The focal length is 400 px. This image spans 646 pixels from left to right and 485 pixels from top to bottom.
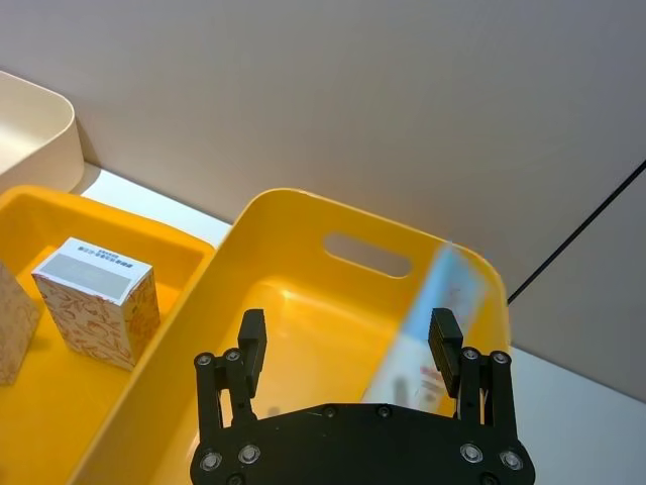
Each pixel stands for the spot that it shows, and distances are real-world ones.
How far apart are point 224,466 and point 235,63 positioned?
0.284 metres

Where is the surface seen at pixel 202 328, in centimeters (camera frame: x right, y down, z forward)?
(-8.7, 6.2, 28.2)

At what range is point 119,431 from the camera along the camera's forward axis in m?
0.201

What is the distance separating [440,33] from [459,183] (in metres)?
0.110

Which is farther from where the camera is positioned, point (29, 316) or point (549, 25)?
point (29, 316)

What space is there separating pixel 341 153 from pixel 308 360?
18.3cm

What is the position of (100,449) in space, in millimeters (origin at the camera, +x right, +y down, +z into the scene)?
(-107, 99, 187)

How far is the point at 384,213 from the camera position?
1.163ft

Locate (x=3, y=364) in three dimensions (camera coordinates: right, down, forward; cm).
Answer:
(-22.6, 8.6, 27.7)

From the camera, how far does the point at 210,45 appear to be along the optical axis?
0.991 feet

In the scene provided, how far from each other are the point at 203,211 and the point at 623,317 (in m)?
0.417

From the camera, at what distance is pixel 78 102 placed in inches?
15.64

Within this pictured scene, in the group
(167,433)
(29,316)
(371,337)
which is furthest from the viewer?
(371,337)

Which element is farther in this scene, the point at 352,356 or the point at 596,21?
the point at 352,356

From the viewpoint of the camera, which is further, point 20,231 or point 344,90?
point 20,231

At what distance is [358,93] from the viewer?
286 millimetres

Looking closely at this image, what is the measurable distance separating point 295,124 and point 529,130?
0.568 feet

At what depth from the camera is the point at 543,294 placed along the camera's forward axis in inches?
13.74

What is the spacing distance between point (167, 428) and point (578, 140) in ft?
1.091

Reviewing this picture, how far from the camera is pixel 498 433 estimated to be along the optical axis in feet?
0.377

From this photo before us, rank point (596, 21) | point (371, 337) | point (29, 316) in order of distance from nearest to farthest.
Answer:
point (596, 21), point (29, 316), point (371, 337)

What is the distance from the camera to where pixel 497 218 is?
31.5cm

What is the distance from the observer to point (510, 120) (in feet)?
0.854
